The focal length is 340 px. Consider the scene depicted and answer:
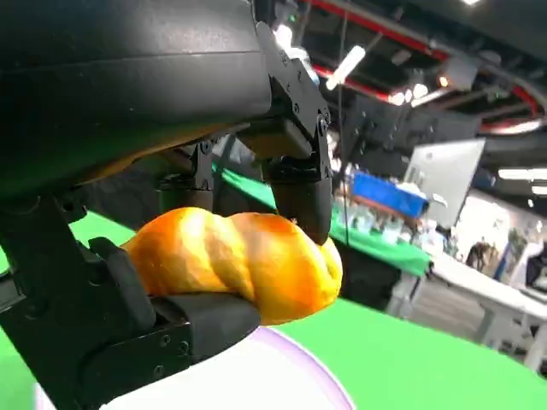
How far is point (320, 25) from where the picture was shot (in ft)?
15.223

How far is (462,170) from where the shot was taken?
129.5 cm

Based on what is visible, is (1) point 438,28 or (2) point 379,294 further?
(1) point 438,28

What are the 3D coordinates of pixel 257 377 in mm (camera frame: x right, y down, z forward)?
(-16, 133, 259)

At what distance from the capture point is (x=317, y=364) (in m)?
0.263

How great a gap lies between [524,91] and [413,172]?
135.43 inches

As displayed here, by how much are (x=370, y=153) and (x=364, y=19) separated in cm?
247.3

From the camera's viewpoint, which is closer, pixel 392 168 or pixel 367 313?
pixel 367 313

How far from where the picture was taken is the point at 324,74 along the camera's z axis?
5316 mm

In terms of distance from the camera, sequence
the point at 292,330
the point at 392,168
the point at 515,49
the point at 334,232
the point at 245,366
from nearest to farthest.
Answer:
1. the point at 245,366
2. the point at 292,330
3. the point at 334,232
4. the point at 392,168
5. the point at 515,49

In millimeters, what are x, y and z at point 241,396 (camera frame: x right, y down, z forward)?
(-26, 134, 234)

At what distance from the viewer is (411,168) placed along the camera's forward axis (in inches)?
65.74

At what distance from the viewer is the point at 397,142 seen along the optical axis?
2202mm

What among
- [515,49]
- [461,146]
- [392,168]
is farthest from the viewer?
[515,49]

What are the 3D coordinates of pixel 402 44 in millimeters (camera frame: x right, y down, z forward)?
(1667, -2180, 4488)

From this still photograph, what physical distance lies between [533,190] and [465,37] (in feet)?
7.962

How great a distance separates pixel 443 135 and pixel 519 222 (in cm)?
359.0

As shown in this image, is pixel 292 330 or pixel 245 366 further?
pixel 292 330

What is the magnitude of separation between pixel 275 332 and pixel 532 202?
5614 millimetres

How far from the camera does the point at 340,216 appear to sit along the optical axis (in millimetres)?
1038

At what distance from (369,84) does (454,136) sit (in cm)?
367.6

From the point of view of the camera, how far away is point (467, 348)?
0.559m

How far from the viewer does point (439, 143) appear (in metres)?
2.048
